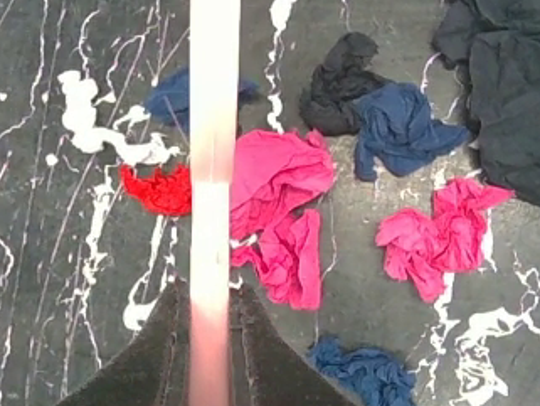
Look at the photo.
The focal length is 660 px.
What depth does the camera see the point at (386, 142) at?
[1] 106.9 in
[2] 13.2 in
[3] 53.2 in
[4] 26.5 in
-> 2
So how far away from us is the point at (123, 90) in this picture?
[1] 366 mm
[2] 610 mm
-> 1
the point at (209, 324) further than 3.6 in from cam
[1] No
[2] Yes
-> 2
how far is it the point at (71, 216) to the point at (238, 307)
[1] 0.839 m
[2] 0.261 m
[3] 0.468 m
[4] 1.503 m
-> 2
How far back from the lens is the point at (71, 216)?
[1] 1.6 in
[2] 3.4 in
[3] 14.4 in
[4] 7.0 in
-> 3
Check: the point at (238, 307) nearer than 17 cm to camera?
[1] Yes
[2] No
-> 1
